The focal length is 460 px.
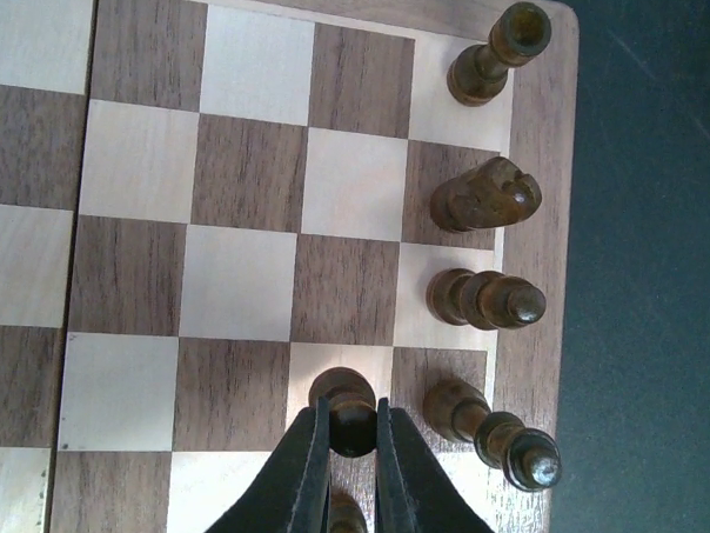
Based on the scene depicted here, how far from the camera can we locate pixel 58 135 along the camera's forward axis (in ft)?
0.392

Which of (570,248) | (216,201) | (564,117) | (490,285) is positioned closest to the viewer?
(490,285)

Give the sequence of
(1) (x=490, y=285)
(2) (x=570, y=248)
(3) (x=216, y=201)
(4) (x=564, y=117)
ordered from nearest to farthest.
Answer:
1. (1) (x=490, y=285)
2. (3) (x=216, y=201)
3. (4) (x=564, y=117)
4. (2) (x=570, y=248)

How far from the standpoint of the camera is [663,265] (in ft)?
0.595

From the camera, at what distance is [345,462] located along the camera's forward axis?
13.1cm

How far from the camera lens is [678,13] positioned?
0.186 metres

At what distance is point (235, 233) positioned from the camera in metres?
0.127

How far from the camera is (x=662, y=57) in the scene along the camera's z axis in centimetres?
18.4

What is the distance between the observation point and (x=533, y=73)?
0.478 ft

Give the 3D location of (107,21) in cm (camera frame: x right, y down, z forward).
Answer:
(-6.6, -6.5, 12.2)

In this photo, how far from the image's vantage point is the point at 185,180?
12.5cm

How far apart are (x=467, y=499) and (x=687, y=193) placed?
0.485 feet

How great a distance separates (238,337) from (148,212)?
0.135ft

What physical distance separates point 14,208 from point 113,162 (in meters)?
0.027

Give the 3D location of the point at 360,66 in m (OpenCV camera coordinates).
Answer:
(0.002, -0.058, 0.135)

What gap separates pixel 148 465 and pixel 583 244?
0.536 ft

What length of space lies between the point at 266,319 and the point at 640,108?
0.544ft

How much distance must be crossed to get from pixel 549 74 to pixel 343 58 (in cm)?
6.6

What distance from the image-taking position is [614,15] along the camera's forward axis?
0.181 metres

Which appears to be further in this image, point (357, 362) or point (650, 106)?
point (650, 106)

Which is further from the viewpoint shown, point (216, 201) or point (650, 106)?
point (650, 106)

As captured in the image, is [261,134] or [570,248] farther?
[570,248]

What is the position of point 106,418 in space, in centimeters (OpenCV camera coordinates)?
(-6.5, 4.0, 12.0)
